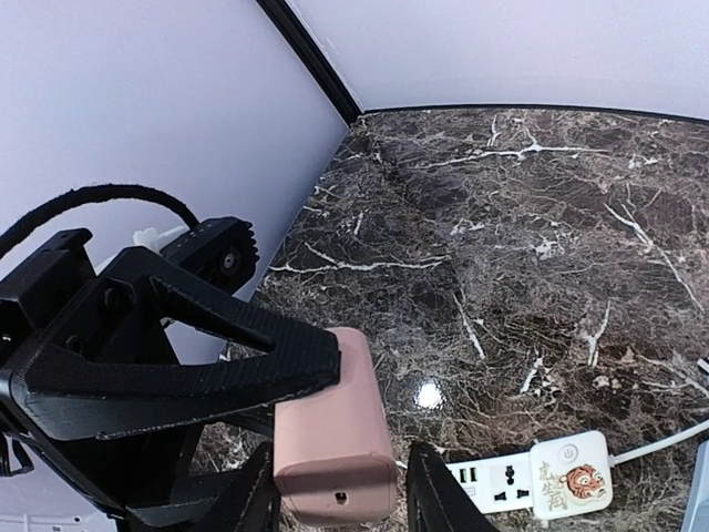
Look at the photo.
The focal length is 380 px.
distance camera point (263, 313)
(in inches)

around 4in

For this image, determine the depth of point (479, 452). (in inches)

around 12in

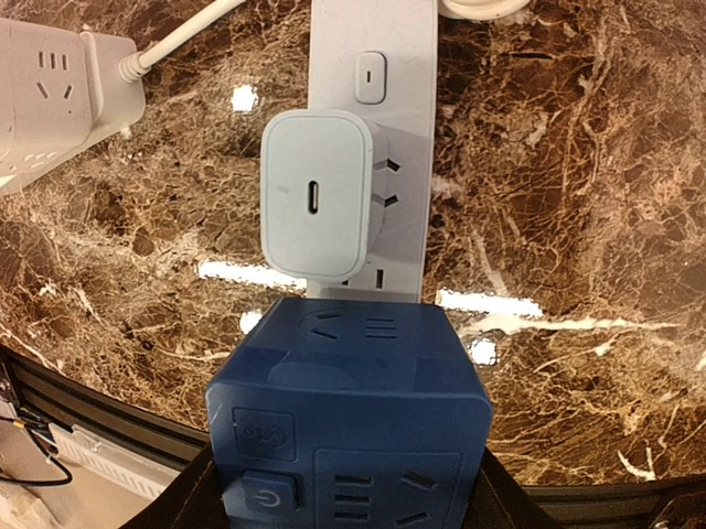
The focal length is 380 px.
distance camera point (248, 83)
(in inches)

around 6in

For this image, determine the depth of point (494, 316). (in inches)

around 6in

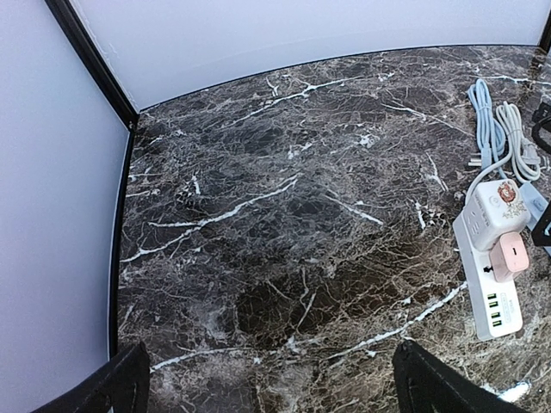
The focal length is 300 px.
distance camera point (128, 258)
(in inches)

around 15in

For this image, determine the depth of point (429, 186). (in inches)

around 14in

